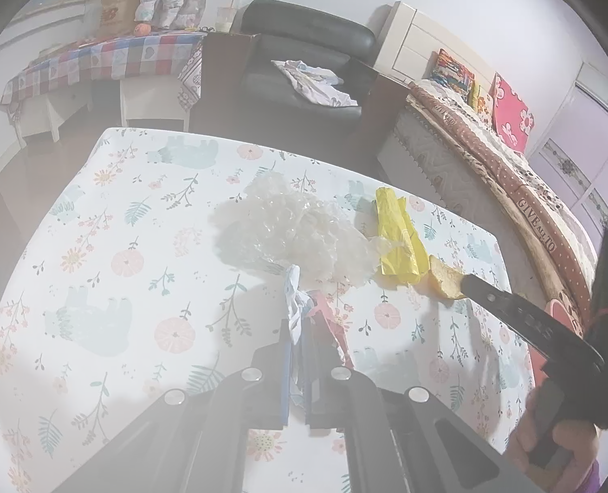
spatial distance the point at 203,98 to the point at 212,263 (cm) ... 104.5
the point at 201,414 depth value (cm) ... 5.7
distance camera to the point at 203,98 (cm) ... 87.6
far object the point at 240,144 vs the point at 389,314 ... point at 240,144
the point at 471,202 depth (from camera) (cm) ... 68.1
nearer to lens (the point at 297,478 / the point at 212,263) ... point at 297,478
